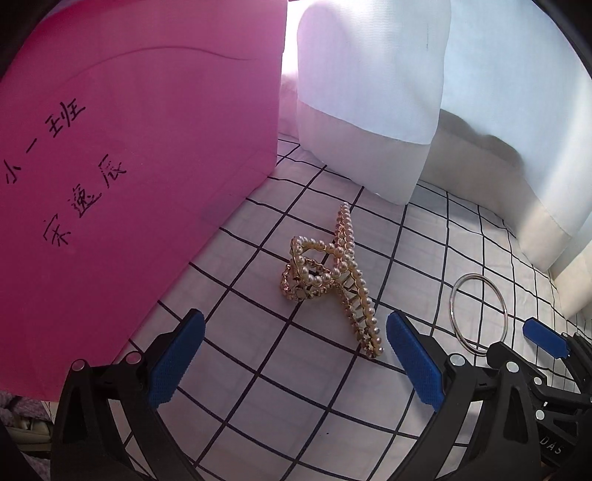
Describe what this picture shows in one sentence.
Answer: A gripper with blue pads reaches over a white cloth with a black grid pattern, where a bead-covered ornament and a thin ring lie near a large pink object with handwriting and a white curtain.
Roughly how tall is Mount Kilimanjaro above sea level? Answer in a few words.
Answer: About 5,895 metres
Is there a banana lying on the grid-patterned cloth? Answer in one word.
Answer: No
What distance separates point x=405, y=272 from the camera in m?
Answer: 0.160
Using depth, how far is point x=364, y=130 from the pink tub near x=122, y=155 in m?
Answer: 0.170
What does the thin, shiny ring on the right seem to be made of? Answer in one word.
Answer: Metal
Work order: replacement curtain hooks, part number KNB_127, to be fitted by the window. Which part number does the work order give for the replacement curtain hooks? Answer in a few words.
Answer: KNB_127
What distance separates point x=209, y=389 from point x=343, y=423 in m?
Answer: 0.082
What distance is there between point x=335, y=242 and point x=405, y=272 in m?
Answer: 0.059
